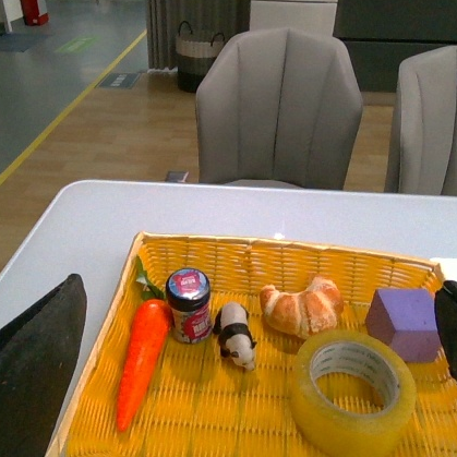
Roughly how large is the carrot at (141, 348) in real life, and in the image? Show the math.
True span ≈ 12.5 cm
Opposite edges: (116, 416), (160, 300)
Span in the image = sqrt((160 - 116)^2 + (416 - 300)^2) = 124 px
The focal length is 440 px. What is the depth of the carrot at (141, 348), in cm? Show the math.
Depth = focal length * true span / span in the image = 440 * 12.5 / 124 = 44.4 cm
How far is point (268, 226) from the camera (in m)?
0.726
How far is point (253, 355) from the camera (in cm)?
44.9
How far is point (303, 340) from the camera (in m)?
0.503
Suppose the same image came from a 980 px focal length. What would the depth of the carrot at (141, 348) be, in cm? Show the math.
Depth = focal length * true span / span in the image = 980 * 12.5 / 124 = 98.8 cm
